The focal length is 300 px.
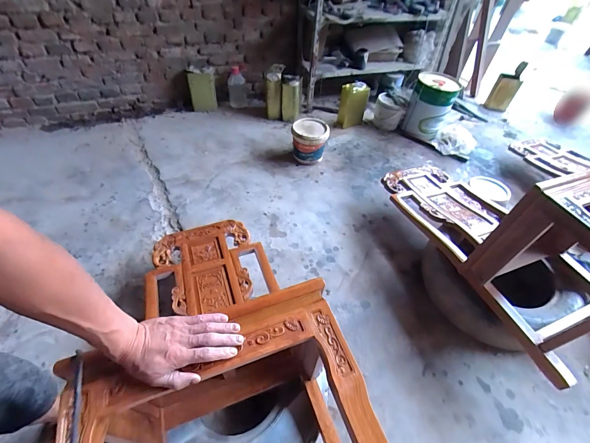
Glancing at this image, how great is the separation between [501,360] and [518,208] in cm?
56.9

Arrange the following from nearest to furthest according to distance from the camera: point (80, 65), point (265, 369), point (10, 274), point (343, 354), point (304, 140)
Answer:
1. point (10, 274)
2. point (343, 354)
3. point (265, 369)
4. point (304, 140)
5. point (80, 65)

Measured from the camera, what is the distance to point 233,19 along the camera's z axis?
2008 millimetres

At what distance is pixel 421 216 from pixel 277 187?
729 mm

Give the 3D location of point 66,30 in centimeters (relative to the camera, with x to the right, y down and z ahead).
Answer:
(-127.1, -106.1, 164.2)

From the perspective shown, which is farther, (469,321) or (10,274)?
(469,321)

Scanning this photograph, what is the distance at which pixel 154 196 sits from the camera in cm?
147.8

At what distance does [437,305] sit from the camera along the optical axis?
3.785 ft

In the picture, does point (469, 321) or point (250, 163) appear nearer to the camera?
point (469, 321)

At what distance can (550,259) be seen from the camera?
1.078 meters

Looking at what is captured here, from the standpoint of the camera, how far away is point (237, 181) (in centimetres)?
154.9

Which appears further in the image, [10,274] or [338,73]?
[338,73]

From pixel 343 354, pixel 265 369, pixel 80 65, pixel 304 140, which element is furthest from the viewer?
pixel 80 65

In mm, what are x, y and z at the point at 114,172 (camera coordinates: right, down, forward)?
(-980, -264, 1608)

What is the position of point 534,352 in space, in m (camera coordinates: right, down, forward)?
(0.713, 0.389, 0.881)

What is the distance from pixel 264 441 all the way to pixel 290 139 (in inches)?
60.66

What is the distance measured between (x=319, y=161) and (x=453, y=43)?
4.463ft

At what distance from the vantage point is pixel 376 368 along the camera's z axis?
38.54 inches

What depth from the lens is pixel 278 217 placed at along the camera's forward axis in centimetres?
144.2

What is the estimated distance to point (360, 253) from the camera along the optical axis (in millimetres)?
1288

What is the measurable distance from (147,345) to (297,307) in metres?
0.244

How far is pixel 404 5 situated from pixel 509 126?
43.13 inches

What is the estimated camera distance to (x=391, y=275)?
4.079 ft
